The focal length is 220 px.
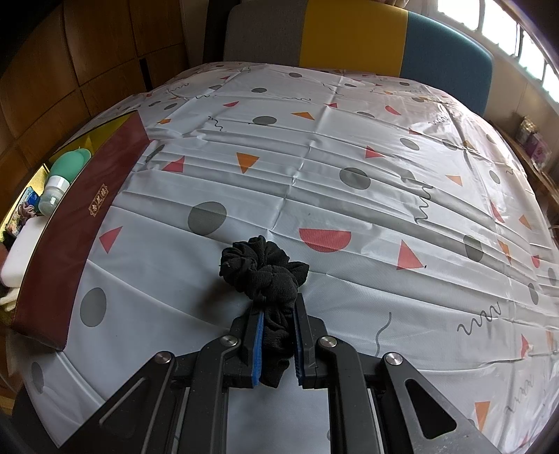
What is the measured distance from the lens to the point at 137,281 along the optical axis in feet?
0.410

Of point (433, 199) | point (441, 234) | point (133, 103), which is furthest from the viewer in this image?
point (133, 103)

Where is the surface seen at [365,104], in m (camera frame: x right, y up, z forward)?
(0.158, 0.253, 0.307)

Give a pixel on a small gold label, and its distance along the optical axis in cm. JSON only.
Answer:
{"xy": [98, 205], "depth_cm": 14.6}

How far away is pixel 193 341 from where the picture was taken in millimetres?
107

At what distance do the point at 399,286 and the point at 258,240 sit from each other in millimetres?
99

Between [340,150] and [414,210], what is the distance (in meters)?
0.101

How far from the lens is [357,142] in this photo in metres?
0.222

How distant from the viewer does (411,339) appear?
108 millimetres

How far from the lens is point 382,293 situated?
0.126m

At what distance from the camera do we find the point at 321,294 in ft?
0.414

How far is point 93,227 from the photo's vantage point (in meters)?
0.141

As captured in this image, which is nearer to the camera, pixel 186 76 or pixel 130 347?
pixel 130 347

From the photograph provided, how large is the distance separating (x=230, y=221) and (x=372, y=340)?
0.409 feet

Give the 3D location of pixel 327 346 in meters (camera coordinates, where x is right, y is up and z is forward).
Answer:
(0.019, -0.039, 0.075)

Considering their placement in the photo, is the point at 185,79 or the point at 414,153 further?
the point at 185,79

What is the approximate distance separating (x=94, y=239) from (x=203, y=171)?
123 millimetres

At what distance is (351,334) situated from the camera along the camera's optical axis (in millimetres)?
112
